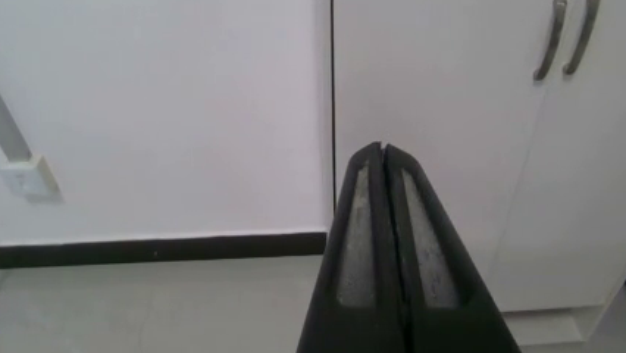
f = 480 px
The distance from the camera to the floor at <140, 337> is 102.9 centimetres.
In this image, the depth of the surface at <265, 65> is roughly 85.2 centimetres.
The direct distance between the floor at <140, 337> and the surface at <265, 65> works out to 62.3 centimetres.
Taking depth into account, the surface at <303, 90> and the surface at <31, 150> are 53.7 centimetres apart.
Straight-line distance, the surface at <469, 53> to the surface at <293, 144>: 49.1 centimetres.
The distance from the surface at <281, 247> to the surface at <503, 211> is 57.5 centimetres.
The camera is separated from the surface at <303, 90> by 88.2 centimetres.
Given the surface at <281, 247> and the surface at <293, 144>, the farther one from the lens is the surface at <281, 247>.
